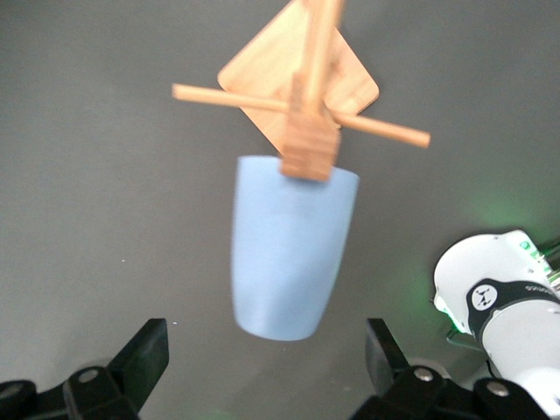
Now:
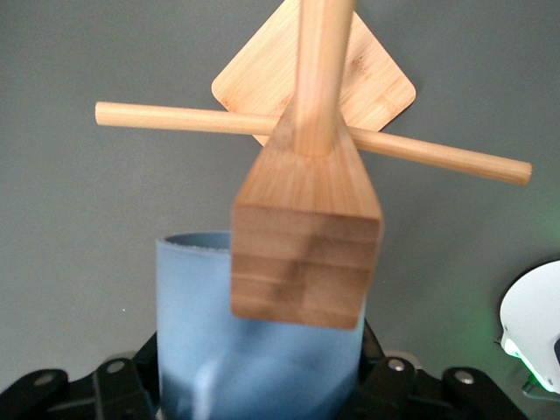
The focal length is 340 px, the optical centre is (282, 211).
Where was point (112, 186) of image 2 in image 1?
[125, 151]
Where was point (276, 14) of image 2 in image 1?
[275, 22]
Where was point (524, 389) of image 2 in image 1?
[447, 336]
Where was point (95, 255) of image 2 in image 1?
[103, 210]
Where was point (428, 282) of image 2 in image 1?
[380, 248]
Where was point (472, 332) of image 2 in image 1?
[413, 292]
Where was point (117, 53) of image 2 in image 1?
[141, 39]
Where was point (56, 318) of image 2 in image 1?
[60, 265]
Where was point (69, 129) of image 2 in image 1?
[92, 99]
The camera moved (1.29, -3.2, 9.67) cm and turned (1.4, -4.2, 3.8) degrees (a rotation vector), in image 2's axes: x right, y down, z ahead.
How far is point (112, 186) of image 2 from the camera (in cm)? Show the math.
In image 1: (125, 151)
Lens distortion: small
With the camera's turn undone = (125, 151) rotated by (-1.4, 4.2, -3.8) degrees = (152, 171)
Parallax in x = 152 - 112 = 40 px
Pixels from centre = 152 - 282 = -130 px
Depth = (focal length * move right - pixels from centre * move ahead) / parallax = (340 * 1.29 - (-130) * 9.67) / 40 = (438.6 - (-1257.1)) / 40 = 1695.7 / 40 = 42.4 cm
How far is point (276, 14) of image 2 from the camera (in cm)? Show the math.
In image 1: (275, 22)
Lens distortion: small
With the camera's turn undone = (275, 22) rotated by (-1.4, 4.2, -3.8) degrees = (288, 33)
Parallax in y = 33 - 14 = 19 px
Pixels from centre = 33 - 211 = -178 px
Depth = (focal length * move down - pixels from centre * move ahead) / parallax = (340 * (-3.2) - (-178) * 9.67) / 19 = (-1088 - (-1721.26)) / 19 = 633.26 / 19 = 33.3 cm
